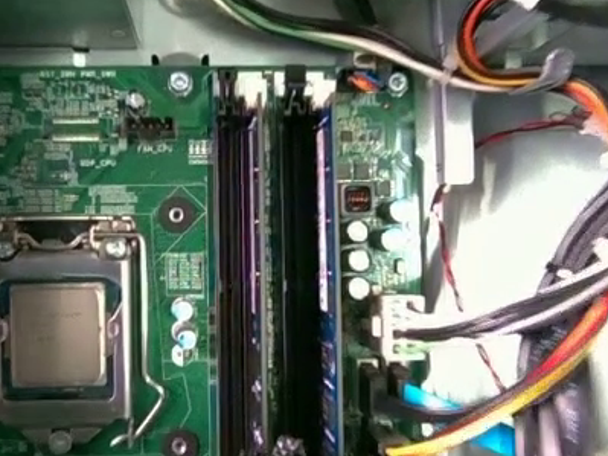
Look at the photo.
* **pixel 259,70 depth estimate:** 203 mm
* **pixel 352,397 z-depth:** 198 mm
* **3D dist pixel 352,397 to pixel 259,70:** 112 mm
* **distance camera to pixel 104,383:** 184 mm
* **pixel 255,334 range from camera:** 193 mm
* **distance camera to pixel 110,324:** 185 mm
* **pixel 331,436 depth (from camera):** 192 mm
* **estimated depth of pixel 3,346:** 178 mm
